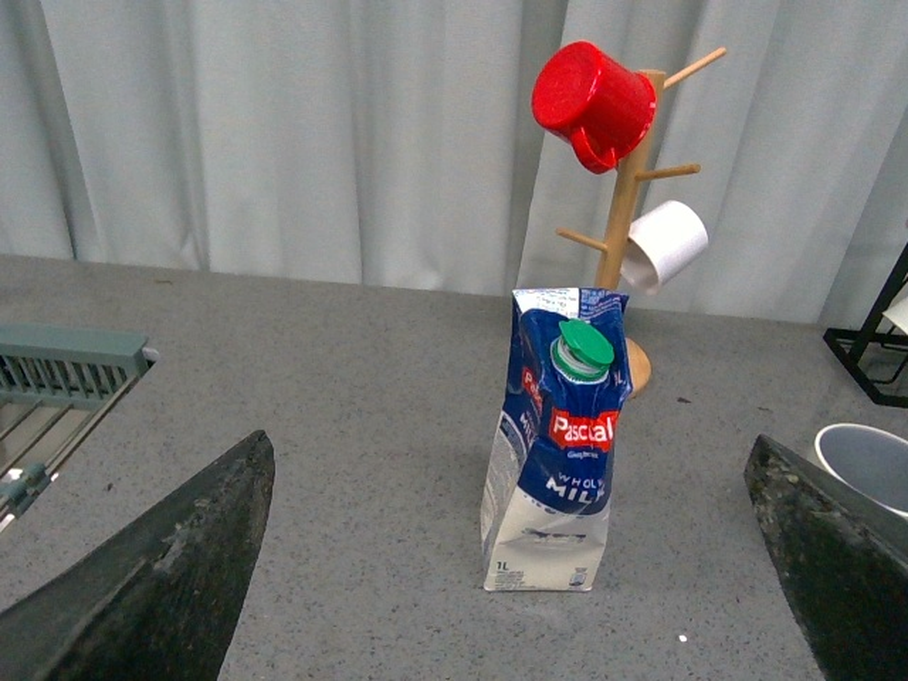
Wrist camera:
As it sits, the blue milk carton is 19.9 centimetres tall.
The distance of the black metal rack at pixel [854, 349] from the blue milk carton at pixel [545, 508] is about 51.6 centimetres.
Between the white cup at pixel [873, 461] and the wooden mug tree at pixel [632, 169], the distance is 28.7 centimetres.
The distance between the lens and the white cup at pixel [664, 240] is 52.1 centimetres.
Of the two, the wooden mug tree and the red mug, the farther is the wooden mug tree.
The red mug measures 9.0 centimetres across.
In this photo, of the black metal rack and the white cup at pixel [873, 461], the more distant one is the black metal rack.
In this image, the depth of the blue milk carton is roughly 31.0 centimetres.
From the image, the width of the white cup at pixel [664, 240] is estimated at 8.7 centimetres.
